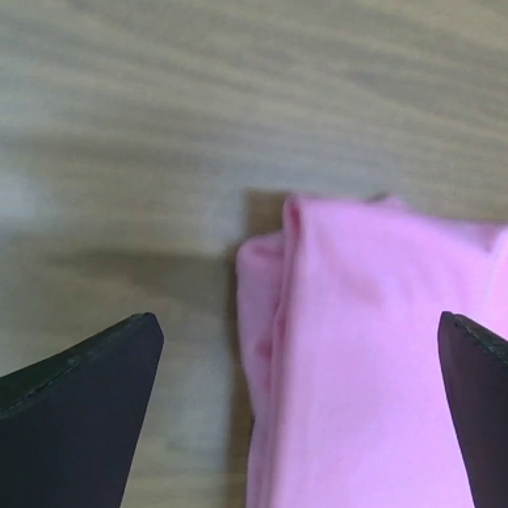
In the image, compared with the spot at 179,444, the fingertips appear higher.
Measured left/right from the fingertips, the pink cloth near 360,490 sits 2.5cm to the right.
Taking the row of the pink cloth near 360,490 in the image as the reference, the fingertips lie above it.
